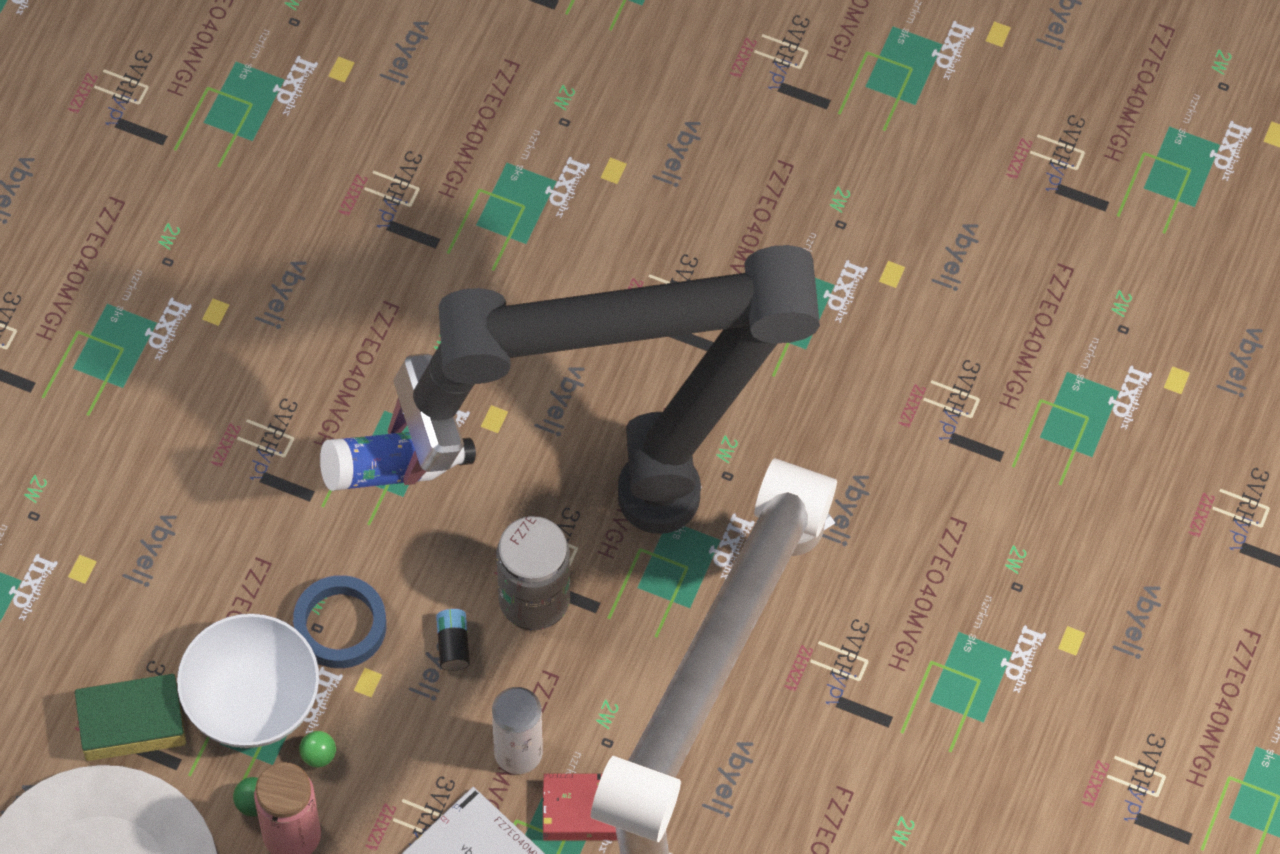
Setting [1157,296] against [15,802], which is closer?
[15,802]

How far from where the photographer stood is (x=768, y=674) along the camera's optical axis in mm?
4631

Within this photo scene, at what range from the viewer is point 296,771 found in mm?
4418

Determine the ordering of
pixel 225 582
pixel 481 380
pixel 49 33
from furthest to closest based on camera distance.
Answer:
pixel 49 33, pixel 225 582, pixel 481 380

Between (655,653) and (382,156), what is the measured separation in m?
0.71

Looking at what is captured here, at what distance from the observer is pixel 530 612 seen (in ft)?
15.09

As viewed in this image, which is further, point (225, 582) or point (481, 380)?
point (225, 582)

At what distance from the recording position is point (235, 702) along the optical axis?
460.6cm

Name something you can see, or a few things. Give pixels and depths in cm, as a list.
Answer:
- jar (533, 573): 452.0 cm
- battery (453, 639): 460.9 cm

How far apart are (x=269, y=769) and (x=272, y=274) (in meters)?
0.69

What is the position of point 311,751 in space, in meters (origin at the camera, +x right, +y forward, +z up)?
(-0.358, 4.547, -0.354)

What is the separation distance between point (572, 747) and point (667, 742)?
0.58 metres

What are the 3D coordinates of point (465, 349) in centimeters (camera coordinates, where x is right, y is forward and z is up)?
(-18.1, 433.1, 8.0)

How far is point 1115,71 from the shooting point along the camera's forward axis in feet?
16.29

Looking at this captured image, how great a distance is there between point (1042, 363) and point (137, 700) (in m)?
1.10

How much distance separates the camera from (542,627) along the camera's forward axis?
15.224 feet

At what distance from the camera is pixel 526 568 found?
14.838ft

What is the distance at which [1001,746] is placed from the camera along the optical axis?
4.60 meters
